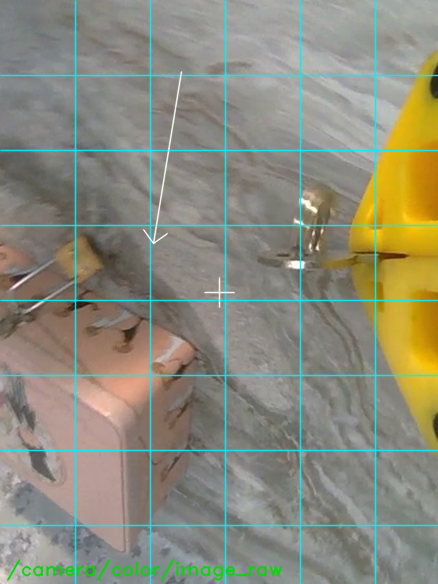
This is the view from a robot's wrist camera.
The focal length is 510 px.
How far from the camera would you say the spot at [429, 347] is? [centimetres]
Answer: Seen from the camera, the spot at [429, 347] lies at a depth of 7.4 centimeters.
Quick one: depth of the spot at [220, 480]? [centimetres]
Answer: The camera sees the spot at [220, 480] at a depth of 44.2 centimeters.
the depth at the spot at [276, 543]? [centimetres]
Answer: The spot at [276, 543] appears at a camera distance of 44.4 centimeters.
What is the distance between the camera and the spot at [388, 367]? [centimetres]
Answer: The spot at [388, 367] sits 28.5 centimeters from the camera.
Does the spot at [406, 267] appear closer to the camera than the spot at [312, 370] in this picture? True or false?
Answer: True
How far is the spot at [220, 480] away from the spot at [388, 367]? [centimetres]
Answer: Taking depth into account, the spot at [220, 480] and the spot at [388, 367] are 21.8 centimeters apart.
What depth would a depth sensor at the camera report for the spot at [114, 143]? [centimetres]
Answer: The spot at [114, 143] appears at a camera distance of 30.5 centimeters.
